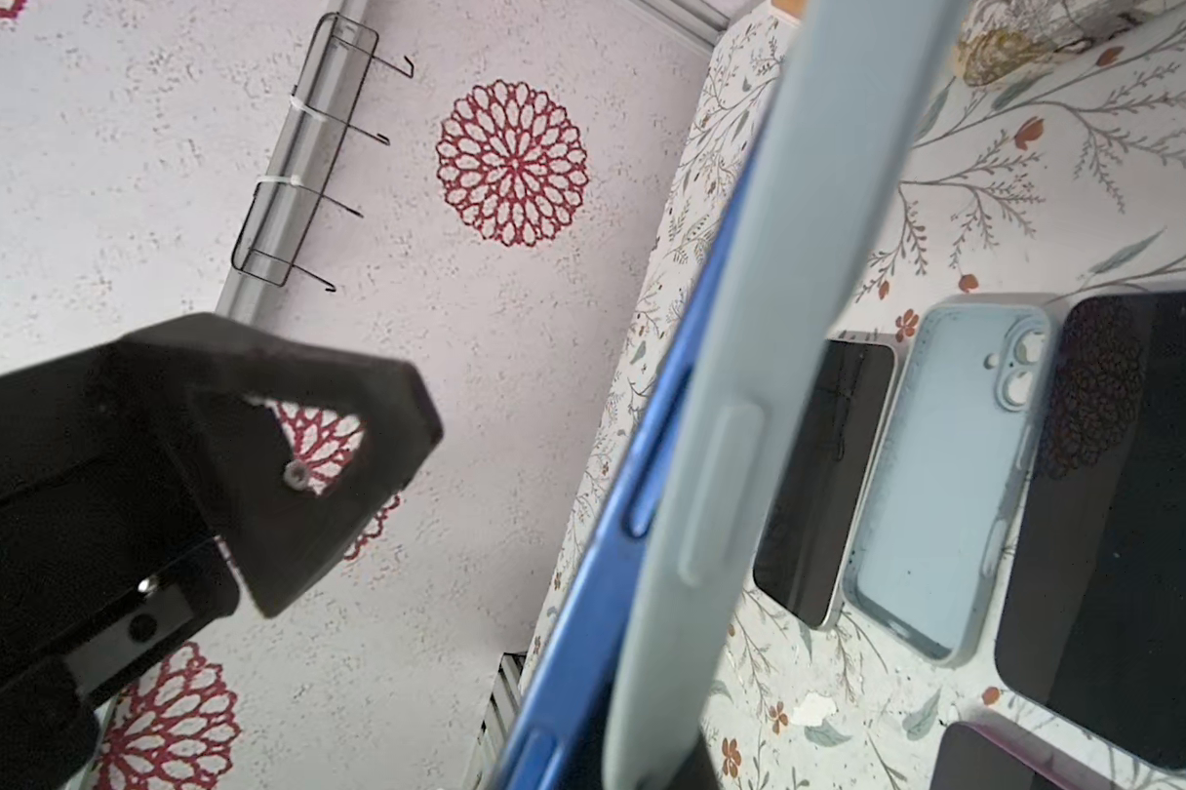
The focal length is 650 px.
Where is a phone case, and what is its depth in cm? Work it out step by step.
Location: (964, 428)
Edge pixels: (901, 637), (998, 304)
Apparent size = √((998 - 901)² + (637 - 304)²) = 347 px
True size ≈ 15.3 cm
Depth = focal length · true size / apparent size = 650 · 15.3 / 347 = 28.7 cm
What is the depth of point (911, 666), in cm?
29.5
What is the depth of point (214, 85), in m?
0.616
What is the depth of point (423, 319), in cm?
70.5
